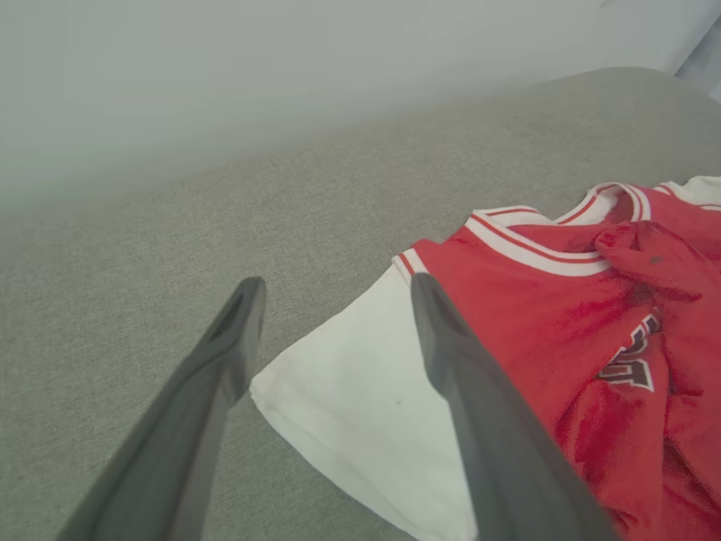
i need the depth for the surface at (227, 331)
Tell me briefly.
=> 8.4 centimeters.
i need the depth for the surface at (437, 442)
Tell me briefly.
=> 21.0 centimeters.
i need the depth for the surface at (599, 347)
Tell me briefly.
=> 22.3 centimeters.
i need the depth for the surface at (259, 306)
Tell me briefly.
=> 9.7 centimeters.
